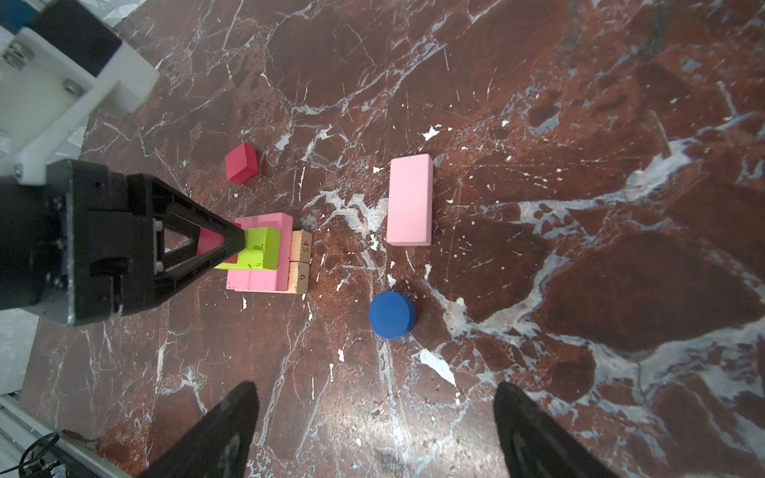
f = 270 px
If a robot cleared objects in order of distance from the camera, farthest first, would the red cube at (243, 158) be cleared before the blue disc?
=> yes
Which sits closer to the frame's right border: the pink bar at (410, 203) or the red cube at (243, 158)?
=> the pink bar
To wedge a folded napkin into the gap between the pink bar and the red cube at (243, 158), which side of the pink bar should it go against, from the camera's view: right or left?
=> left
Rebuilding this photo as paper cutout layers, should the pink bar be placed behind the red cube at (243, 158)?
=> no
